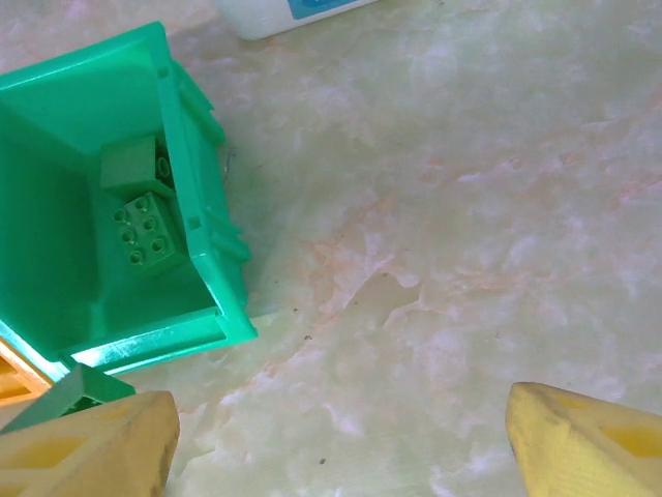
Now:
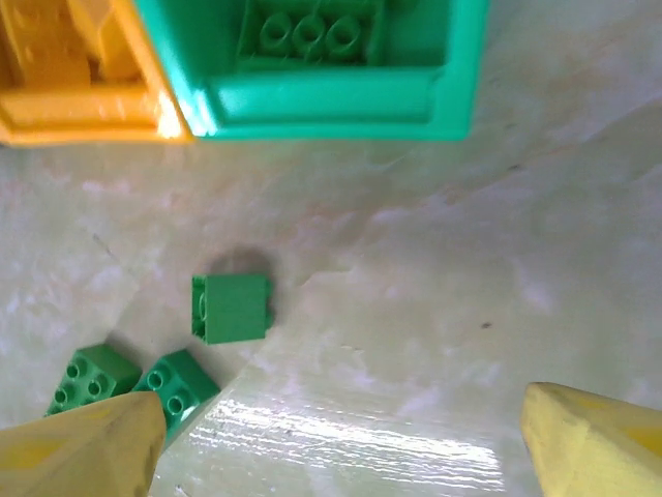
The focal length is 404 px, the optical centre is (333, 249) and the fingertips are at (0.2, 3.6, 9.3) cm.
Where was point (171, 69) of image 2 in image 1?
[28, 353]
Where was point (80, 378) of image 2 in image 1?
out of view
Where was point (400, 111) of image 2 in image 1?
[205, 335]
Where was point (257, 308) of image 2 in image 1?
out of view
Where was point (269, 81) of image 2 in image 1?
[109, 340]
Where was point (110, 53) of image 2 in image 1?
out of view
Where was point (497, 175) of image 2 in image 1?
[296, 346]
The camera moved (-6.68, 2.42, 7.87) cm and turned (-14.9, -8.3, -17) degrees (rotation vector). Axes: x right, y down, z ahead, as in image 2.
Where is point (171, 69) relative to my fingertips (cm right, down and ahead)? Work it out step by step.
Same point in image 1: (28, 353)
Lens distortion: small
Corrected for the turn = (28, 353) rotated by (14.9, 8.3, 17) degrees = (112, 167)
Parallax in y = 167 - 69 = 98 px
Pixels from centre = 167 - 249 = -82 px
Depth = (focal length * move down - pixels from centre * move ahead) / parallax = (404 * 2.42 - (-82) * 7.87) / 98 = (977.68 - (-645.34)) / 98 = 1623.02 / 98 = 16.6 cm
Right of the camera = (x - centre x) * depth / focal length = (171 - 333) * 16.6 / 404 = -6.7 cm
Down from the camera = (y - centre y) * depth / focal length = (69 - 249) * 16.6 / 404 = -7.4 cm
Offset = (right, down, depth) - fingertips = (-6.7, -7.4, 16.6) - (0.2, 3.6, 9.3) = (-6.9, -11.0, 7.3) cm
Would the fingertips close on that exact spot? no
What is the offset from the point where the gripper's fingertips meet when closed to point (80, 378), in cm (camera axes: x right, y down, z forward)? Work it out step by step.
Same point in image 1: out of view, so can't triangulate
Estimated depth: about 21.4 cm
Right of the camera: about -13.6 cm
Down from the camera: about 6.9 cm
Offset = (right, down, depth) - fingertips = (-13.6, 6.9, 21.4) - (0.2, 3.6, 9.3) = (-13.8, 3.3, 12.1) cm
Would the fingertips close on that exact spot? no
